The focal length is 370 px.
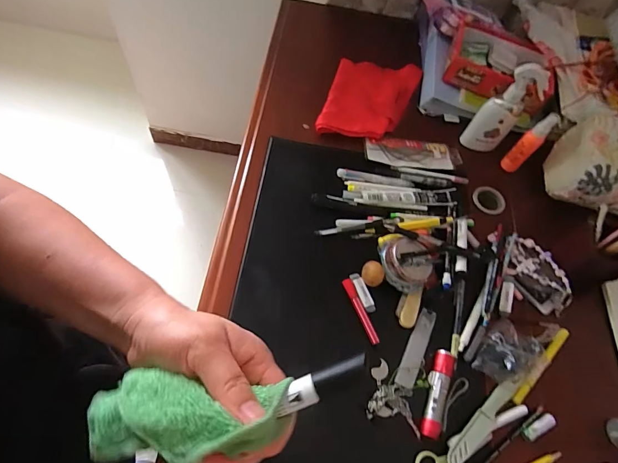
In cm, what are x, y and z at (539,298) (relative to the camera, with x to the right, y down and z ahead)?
(36.3, 10.5, 58.9)

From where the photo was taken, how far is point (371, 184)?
654mm

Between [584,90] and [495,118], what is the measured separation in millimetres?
154

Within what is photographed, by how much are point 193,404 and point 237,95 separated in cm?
134.1

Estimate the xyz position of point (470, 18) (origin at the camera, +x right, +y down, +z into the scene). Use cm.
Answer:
(33.1, -43.8, 78.1)

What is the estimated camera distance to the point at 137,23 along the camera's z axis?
1224 millimetres

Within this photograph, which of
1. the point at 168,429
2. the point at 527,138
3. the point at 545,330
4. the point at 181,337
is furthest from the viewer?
the point at 527,138

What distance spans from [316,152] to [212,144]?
0.974m

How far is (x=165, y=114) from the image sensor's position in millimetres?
1485

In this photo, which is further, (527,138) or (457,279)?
(527,138)

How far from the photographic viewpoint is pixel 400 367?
0.517 m

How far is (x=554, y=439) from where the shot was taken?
497 millimetres

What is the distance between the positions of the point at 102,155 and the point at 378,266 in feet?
5.317

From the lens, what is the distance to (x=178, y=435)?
0.195m

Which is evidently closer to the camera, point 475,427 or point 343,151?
point 475,427

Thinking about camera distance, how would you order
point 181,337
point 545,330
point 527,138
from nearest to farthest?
point 181,337 < point 545,330 < point 527,138

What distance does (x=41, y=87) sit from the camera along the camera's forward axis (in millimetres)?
1804

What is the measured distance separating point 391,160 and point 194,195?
1008 millimetres

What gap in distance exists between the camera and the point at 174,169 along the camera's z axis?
1.540 m

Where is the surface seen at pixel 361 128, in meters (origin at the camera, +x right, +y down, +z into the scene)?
(0.097, -0.192, 0.701)

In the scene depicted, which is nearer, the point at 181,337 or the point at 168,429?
the point at 168,429

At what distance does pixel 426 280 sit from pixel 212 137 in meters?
1.201

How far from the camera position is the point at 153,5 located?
3.663 feet
